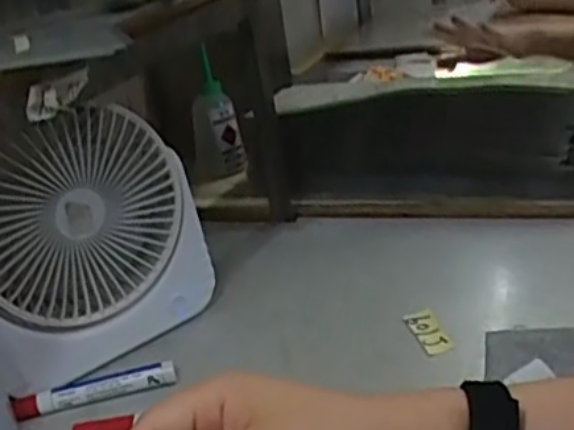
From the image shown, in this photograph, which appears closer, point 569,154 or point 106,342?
point 106,342

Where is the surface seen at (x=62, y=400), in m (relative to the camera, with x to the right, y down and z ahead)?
(-0.161, 0.133, 0.559)

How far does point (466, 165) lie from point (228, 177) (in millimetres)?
335

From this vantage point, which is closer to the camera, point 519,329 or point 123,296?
point 519,329

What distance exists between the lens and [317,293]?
0.645 m

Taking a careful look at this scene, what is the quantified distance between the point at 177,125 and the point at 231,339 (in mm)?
486

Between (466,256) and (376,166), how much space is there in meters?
0.259

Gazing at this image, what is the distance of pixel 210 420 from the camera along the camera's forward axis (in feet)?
1.189

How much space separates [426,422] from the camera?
35.1 cm

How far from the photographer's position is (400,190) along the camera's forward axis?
85.9cm

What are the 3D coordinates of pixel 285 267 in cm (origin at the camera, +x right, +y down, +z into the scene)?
(-0.1, 4.7, 69.6)

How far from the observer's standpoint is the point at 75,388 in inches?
22.18

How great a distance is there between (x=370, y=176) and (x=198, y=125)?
0.750 feet

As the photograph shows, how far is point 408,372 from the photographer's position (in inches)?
21.48

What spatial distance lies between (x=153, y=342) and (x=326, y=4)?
1.172 meters

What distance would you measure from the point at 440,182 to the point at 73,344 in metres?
0.429

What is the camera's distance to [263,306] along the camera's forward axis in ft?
2.045

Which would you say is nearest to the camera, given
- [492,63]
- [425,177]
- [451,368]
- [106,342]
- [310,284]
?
[451,368]

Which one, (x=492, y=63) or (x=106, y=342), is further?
(x=492, y=63)

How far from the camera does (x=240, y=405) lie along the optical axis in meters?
0.362

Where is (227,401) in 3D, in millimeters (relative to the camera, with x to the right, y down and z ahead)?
(-28, 88, 365)

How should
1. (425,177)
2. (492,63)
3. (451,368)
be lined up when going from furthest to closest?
(492,63) > (425,177) > (451,368)

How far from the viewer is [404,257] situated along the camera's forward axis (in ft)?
2.155
